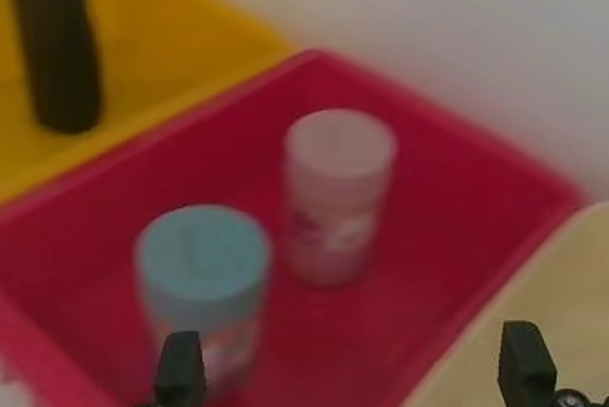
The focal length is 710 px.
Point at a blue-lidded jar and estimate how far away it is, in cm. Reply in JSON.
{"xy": [203, 255], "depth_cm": 28.5}
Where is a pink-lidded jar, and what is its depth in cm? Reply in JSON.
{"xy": [340, 151], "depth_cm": 34.4}
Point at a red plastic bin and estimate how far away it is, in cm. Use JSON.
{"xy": [38, 270], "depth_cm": 33.8}
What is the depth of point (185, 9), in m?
0.503
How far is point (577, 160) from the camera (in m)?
0.407
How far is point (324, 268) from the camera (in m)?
0.380
